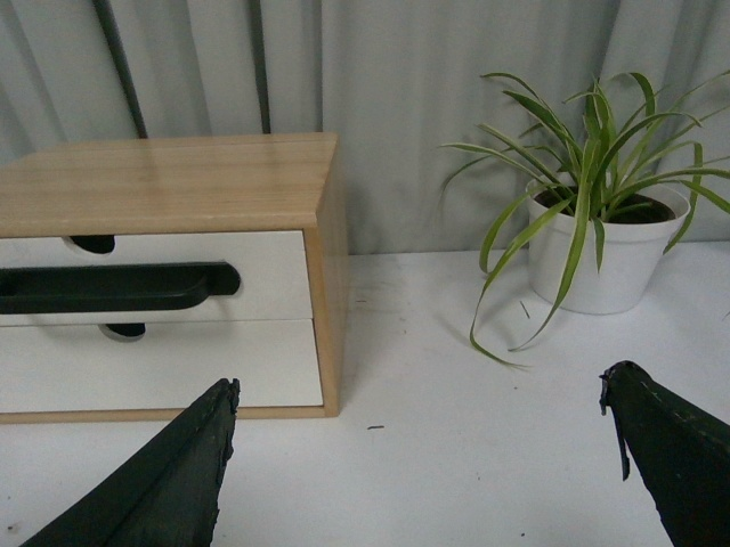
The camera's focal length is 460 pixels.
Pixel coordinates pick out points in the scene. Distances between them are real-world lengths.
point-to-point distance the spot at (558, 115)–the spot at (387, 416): 45.5 centimeters
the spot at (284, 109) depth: 57.7 centimeters
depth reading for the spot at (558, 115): 60.4 centimeters
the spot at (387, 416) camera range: 44.0 centimeters
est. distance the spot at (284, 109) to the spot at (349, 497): 45.5 centimeters
